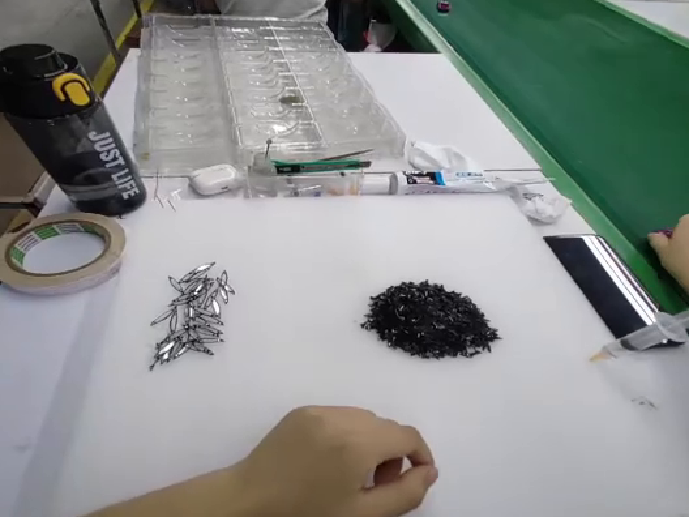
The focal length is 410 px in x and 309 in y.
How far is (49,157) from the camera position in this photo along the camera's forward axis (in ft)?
1.134

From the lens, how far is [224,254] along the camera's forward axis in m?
0.380

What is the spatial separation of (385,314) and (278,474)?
0.165 m

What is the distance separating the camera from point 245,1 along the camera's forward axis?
3.469ft

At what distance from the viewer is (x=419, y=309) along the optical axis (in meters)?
0.349

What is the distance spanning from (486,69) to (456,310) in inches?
28.10

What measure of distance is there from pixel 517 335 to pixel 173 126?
490 millimetres

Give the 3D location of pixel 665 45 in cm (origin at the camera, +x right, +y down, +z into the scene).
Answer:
(71.1, -62.8, 89.1)

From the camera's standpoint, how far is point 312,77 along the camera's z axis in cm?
61.8

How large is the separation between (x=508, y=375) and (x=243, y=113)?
0.504 meters

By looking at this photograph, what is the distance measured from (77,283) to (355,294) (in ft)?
0.795

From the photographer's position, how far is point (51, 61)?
28.0cm

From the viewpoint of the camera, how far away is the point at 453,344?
33.9 centimetres

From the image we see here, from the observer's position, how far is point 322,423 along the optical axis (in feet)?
0.797

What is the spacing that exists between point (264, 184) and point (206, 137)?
145mm

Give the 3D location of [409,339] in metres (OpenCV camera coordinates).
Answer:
(0.051, 0.083, 0.337)

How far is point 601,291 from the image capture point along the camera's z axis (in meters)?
0.400

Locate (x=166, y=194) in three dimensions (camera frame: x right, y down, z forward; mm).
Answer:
(-199, -95, 445)
